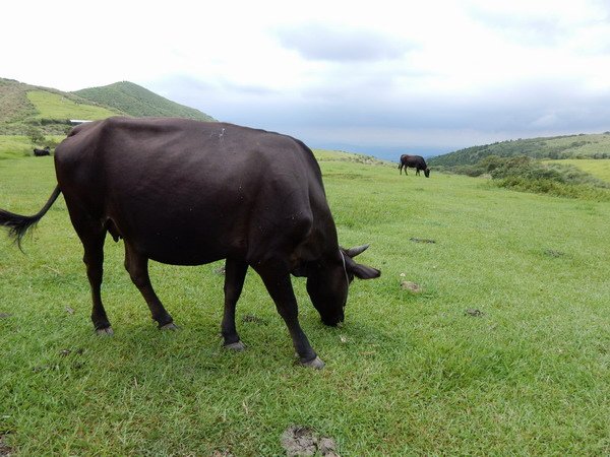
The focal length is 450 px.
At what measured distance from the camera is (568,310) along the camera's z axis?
20.3ft

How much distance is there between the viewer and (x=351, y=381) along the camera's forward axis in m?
4.09

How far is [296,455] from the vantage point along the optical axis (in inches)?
124

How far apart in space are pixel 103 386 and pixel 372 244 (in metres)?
7.28

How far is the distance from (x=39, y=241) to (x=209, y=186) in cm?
623

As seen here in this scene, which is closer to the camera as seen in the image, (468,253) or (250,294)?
(250,294)

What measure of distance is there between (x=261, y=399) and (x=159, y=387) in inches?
34.5

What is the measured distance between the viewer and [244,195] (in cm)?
394

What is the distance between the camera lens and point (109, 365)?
4055 millimetres

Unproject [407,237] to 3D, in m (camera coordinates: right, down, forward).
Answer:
(2.55, 0.22, 11.26)

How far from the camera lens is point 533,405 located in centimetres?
383

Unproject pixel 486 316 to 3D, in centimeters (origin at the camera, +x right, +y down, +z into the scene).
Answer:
(232, 112, 577)

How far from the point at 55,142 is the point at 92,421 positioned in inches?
2226

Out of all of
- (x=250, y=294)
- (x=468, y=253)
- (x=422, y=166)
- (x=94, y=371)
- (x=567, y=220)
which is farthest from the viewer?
(x=422, y=166)

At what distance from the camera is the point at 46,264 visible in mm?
7039

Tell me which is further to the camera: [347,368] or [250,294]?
[250,294]

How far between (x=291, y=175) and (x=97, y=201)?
186 cm

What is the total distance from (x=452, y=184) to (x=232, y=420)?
27.6 metres

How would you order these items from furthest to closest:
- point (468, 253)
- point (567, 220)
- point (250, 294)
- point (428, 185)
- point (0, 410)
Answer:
point (428, 185) → point (567, 220) → point (468, 253) → point (250, 294) → point (0, 410)

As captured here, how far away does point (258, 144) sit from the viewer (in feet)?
13.5

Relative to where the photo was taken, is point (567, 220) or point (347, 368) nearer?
point (347, 368)

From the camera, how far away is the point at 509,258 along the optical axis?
9508mm

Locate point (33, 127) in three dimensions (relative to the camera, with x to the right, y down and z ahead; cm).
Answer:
(-4510, -1678, 7481)
